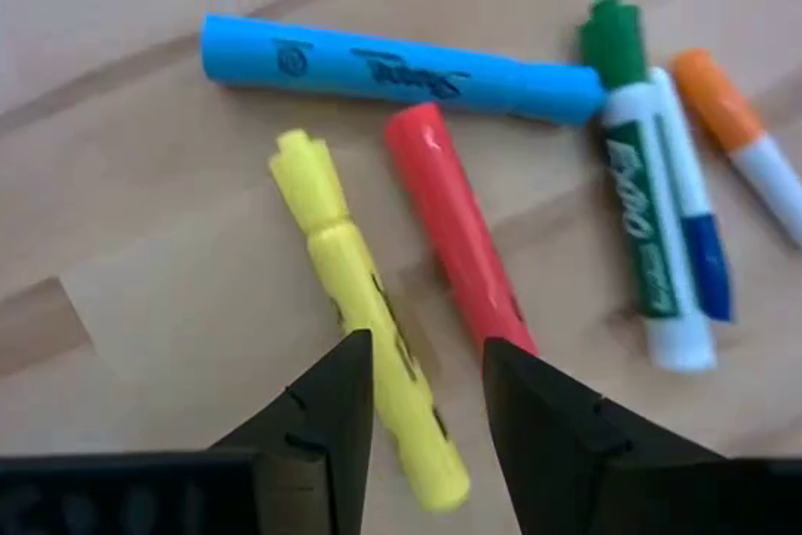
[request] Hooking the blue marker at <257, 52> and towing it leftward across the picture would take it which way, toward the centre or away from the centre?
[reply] Away from the centre
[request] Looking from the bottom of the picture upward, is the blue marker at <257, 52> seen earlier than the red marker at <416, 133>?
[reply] No
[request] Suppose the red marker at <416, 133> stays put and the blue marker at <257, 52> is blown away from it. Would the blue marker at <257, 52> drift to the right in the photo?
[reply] No
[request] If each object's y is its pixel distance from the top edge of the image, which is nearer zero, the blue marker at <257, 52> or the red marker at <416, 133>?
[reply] The blue marker
